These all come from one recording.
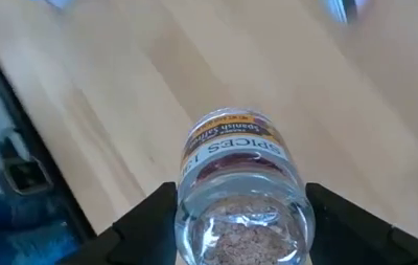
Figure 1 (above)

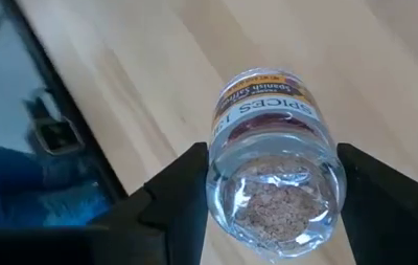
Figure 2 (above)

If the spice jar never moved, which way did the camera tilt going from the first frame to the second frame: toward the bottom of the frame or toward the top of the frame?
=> toward the bottom of the frame
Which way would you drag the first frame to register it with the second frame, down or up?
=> up
